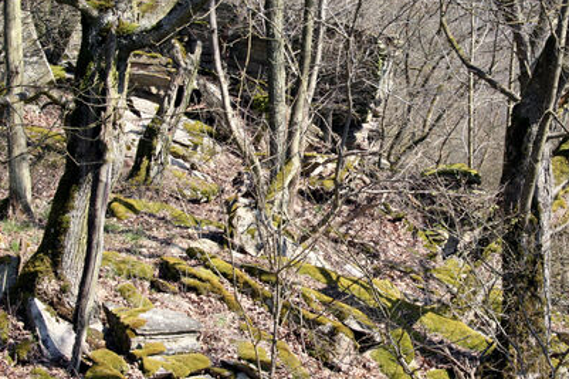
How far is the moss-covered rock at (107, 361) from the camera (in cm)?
614.8
